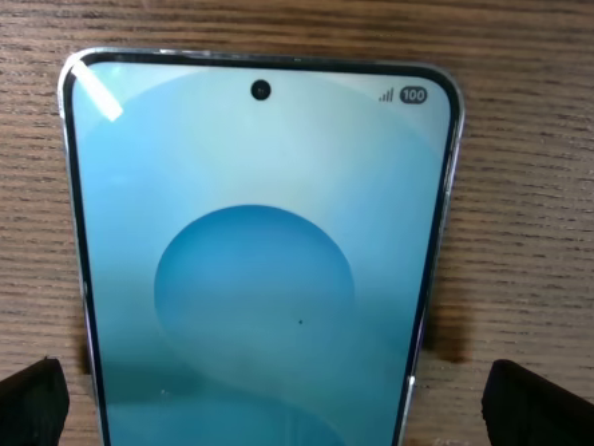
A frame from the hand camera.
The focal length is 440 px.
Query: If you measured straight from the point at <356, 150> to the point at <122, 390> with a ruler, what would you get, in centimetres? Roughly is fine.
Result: approx 8 centimetres
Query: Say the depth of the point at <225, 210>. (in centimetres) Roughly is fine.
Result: 9 centimetres or so.
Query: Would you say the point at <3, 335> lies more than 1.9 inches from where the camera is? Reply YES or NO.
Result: YES
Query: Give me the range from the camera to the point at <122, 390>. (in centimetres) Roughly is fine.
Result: It's 10 centimetres away.
